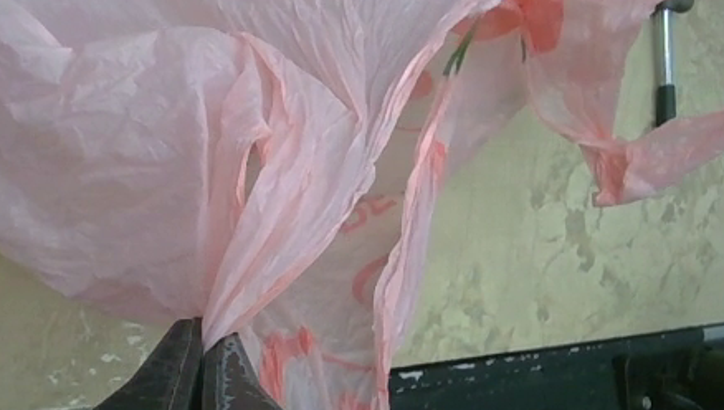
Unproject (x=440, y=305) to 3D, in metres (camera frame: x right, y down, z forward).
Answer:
(0.047, 0.064, 0.464)

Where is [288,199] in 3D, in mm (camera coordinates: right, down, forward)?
(-16, -1, 145)

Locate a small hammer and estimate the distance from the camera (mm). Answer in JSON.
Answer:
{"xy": [663, 57], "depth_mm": 645}

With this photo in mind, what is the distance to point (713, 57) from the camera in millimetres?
712

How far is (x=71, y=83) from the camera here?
149 mm

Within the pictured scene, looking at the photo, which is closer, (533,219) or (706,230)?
(533,219)

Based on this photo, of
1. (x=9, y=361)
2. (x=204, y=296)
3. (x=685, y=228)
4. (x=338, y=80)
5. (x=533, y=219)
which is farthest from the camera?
(x=685, y=228)

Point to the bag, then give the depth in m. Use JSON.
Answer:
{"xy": [80, 65], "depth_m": 0.150}

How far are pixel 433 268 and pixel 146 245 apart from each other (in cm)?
32.7

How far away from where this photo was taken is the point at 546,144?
0.546 meters

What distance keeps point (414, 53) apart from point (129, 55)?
7.6 cm

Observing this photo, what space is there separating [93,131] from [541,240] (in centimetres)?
42.9

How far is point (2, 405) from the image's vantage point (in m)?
0.288

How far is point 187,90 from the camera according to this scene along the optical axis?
0.477 ft

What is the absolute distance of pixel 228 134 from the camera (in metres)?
0.145

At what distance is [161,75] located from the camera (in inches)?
5.80

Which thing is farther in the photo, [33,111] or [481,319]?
[481,319]

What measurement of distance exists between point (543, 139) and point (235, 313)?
44.2 cm

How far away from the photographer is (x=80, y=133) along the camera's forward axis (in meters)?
0.149
